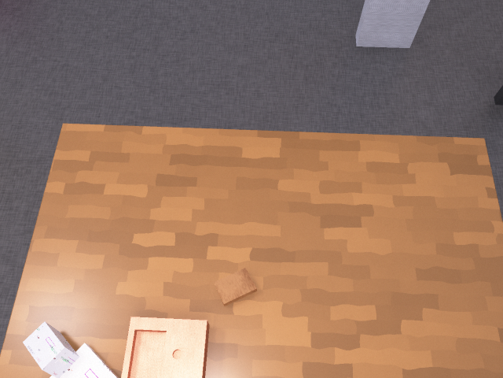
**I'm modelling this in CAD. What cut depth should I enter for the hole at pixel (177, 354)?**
approximately 0.8 centimetres

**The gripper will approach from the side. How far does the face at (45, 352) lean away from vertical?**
approximately 71°

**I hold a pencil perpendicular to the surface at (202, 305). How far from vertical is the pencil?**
approximately 0°

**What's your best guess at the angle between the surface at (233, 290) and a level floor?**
approximately 22°

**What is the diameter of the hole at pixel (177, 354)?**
approximately 1.5 centimetres

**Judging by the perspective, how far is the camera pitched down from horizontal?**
approximately 63°

